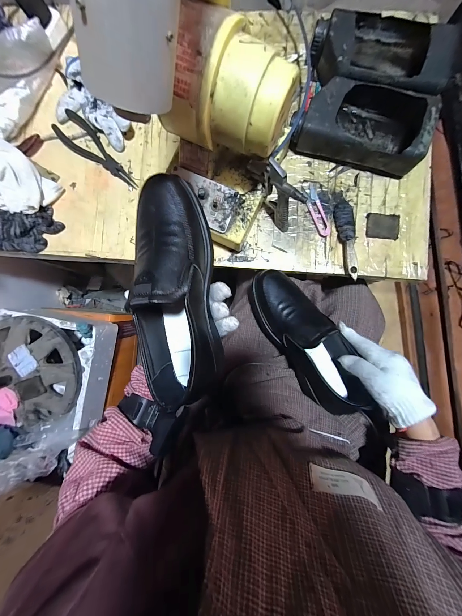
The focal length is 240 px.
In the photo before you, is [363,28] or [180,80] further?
[363,28]

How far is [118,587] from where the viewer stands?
0.501ft

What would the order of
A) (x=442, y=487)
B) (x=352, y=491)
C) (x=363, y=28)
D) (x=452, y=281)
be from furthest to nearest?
(x=452, y=281), (x=363, y=28), (x=442, y=487), (x=352, y=491)

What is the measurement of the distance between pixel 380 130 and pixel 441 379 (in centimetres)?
83.0

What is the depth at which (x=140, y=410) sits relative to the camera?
1.054 ft

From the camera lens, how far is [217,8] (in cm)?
23.2

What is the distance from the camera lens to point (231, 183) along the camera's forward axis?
39.4 cm

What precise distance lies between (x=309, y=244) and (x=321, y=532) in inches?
15.54

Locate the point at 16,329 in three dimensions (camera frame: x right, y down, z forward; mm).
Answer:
(-534, 54, 590)

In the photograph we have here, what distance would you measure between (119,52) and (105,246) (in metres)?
0.36

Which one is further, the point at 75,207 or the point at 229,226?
the point at 75,207

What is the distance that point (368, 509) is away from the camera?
0.21 meters

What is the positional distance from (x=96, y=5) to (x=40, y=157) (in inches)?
18.55

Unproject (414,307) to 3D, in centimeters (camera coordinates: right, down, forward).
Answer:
(62.0, -0.3, 80.3)

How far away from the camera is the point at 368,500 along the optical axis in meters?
0.22

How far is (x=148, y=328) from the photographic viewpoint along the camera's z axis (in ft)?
0.94

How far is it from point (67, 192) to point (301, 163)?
45.7cm

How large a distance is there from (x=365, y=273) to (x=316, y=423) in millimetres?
274

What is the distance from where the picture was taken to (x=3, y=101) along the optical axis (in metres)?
0.44

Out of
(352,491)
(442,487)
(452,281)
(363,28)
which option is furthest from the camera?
(452,281)

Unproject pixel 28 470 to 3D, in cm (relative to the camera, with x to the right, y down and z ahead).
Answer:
(-50.2, 40.2, 58.8)

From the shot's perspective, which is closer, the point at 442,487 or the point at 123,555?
the point at 123,555

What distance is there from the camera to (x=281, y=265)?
0.44m
